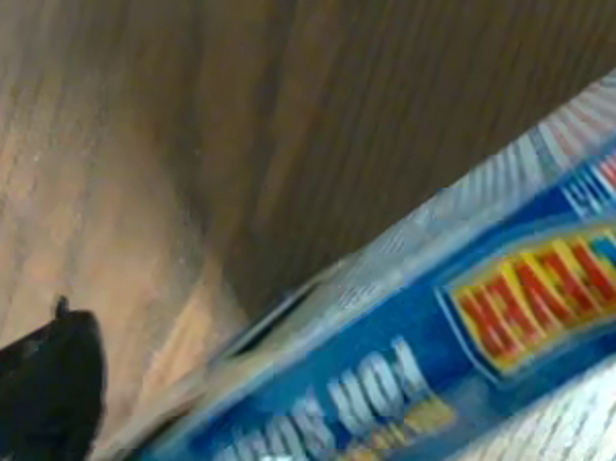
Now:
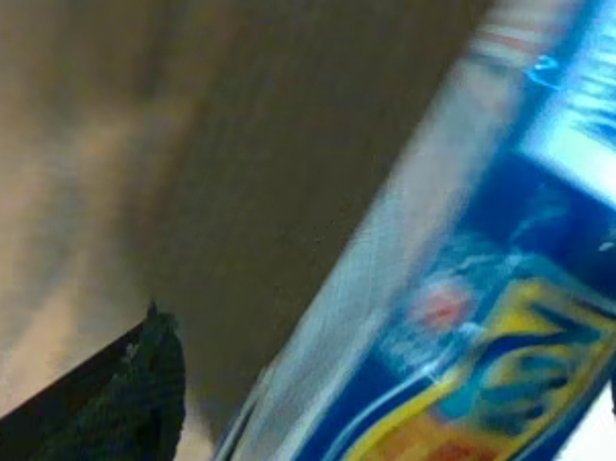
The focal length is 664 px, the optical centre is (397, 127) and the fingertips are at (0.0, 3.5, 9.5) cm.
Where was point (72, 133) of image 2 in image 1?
[200, 153]
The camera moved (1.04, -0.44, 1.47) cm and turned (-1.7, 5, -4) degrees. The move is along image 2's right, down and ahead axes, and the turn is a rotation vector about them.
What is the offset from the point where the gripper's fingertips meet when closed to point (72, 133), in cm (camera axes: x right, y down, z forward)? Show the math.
Same point in image 1: (200, 153)
Lens distortion: small
With the camera's turn undone = (200, 153) rotated by (1.7, -5, 4) degrees = (135, 118)
Disparity in x = 135 − 72 = 63 px
Pixels from centre = 135 − 397 = -262 px
Depth = (focal length × move right − pixels from centre × move ahead) ÷ disparity = (664 × 1.04 − (-262) × 1.47) ÷ 63 = (690.56 − (-385.14)) ÷ 63 = 1075.7 ÷ 63 = 17.1 cm
Right of the camera = (x − centre x) × depth ÷ focal length = (72 − 397) × 17.1 ÷ 664 = -8.4 cm
Down from the camera = (y − centre y) × depth ÷ focal length = (133 − 127) × 17.1 ÷ 664 = 0.2 cm
Offset = (right, down, depth) − fingertips = (-8.4, 0.2, 17.1) − (0.0, 3.5, 9.5) = (-8.4, -3.3, 7.6) cm
Between the fingers? no
